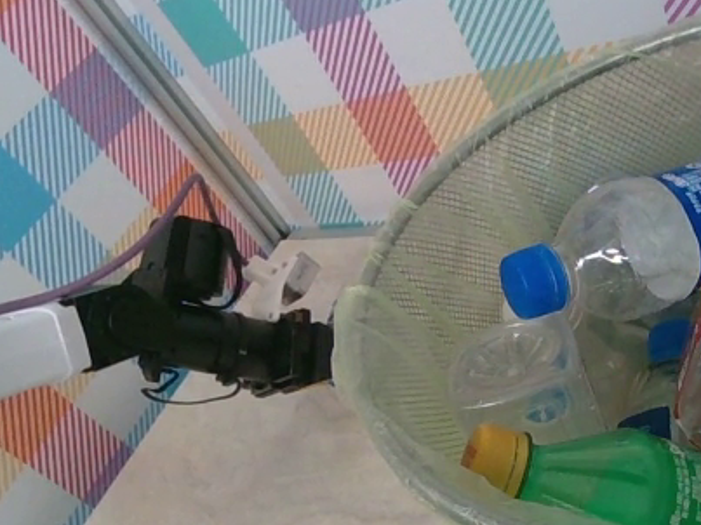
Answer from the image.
The side of the image the blue-capped bottle at (642,242) must move toward to reach the blue cap at (533,272) is the left.
Moving the blue-capped bottle at (642,242) over to the yellow cap at (498,451) requires a horizontal shift in the frame to the left.
The blue cap at (533,272) is the target; the vertical direction the green bottle at (627,477) needs to travel in the image is up.
In this photo, the way the green bottle at (627,477) must go, left or right, to reach the yellow cap at (498,451) is left.
Vertical direction of the blue-capped bottle at (642,242) from the green bottle at (627,477) in the frame: up
